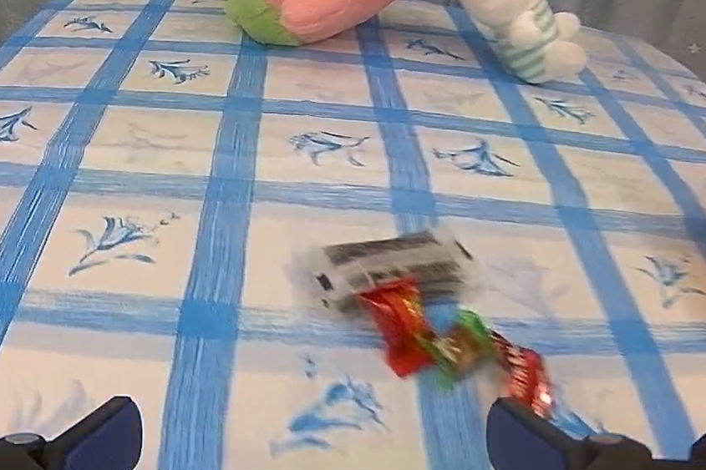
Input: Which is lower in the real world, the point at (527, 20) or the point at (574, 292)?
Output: the point at (574, 292)
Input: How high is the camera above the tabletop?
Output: 22.8 centimetres
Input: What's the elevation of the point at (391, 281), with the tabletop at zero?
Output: 2.2 centimetres
